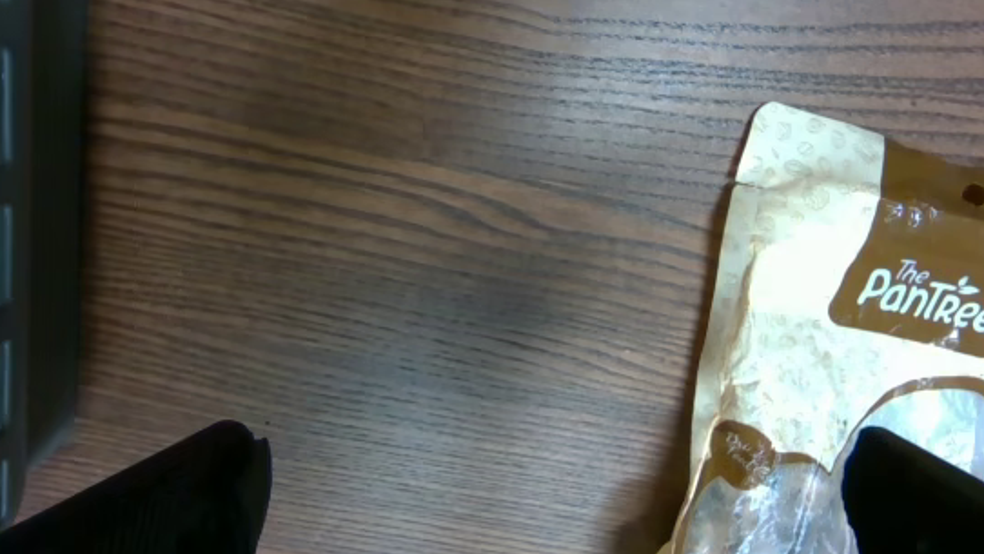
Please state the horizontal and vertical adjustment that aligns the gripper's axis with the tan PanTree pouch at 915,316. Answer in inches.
right by 5.0 inches and down by 1.4 inches
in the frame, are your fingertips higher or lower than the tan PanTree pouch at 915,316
lower
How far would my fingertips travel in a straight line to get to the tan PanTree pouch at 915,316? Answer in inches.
6.4 inches
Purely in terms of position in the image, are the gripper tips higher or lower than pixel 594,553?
higher
